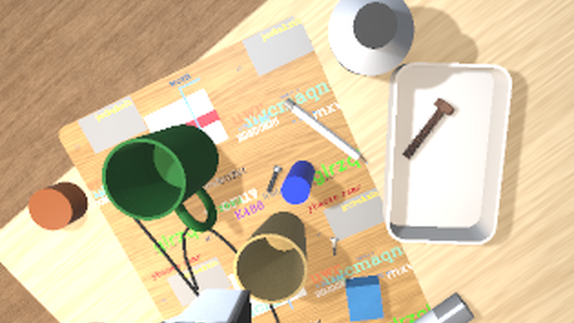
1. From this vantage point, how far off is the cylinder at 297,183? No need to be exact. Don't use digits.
Seventeen inches
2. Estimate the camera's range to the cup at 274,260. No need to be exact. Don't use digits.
Nineteen inches
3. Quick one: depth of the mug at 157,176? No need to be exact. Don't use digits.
Twenty inches
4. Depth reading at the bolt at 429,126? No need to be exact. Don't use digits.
Eighteen inches
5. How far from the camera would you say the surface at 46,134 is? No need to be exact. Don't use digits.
Fifty-three inches
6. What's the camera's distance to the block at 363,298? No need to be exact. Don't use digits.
Nineteen inches
